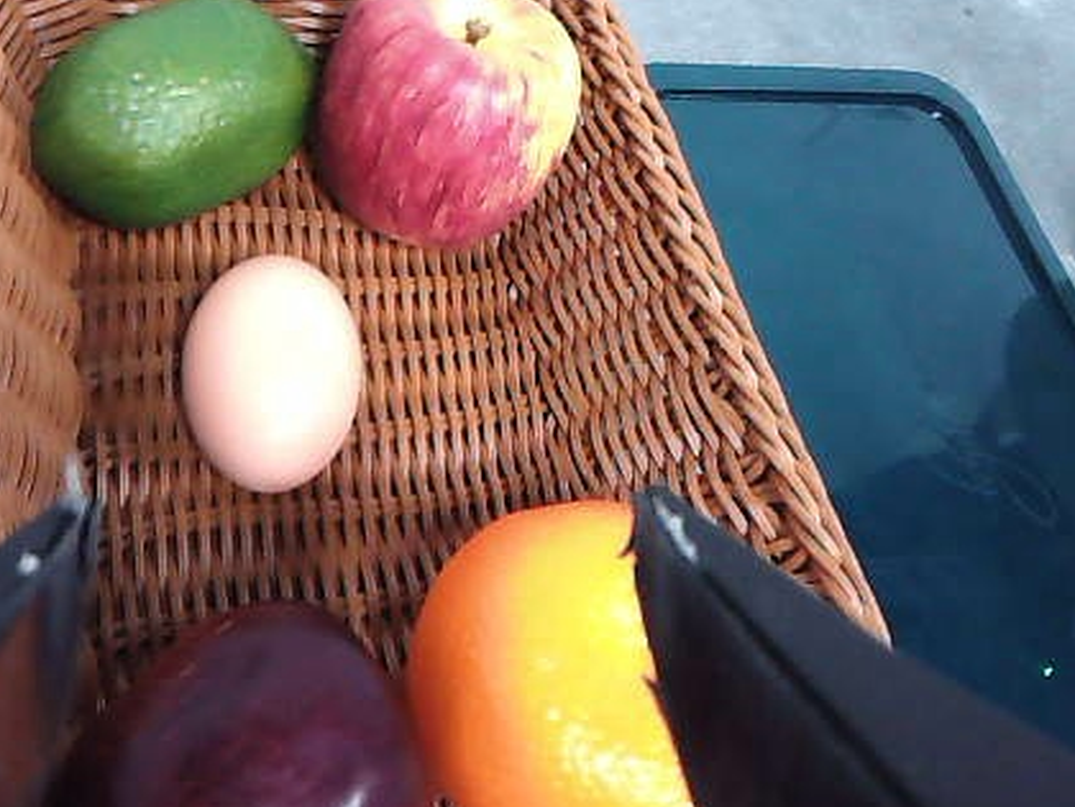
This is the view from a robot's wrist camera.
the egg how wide 4.4 centimetres
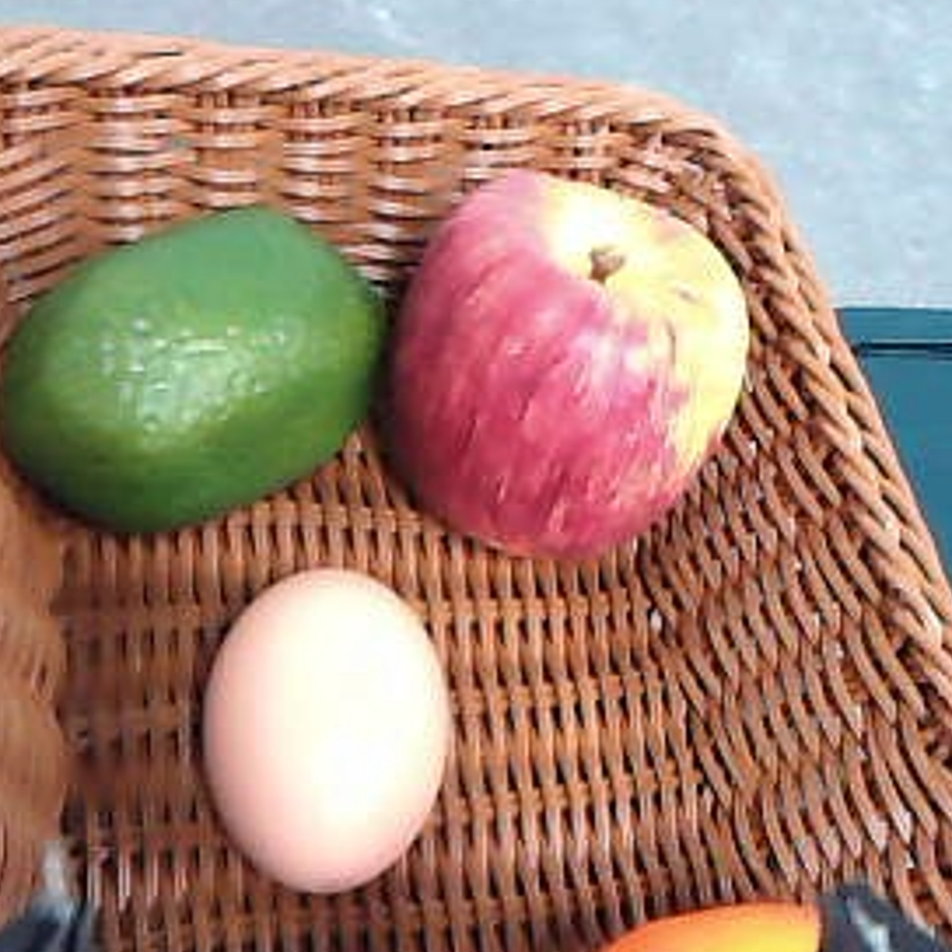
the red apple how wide 6.8 centimetres
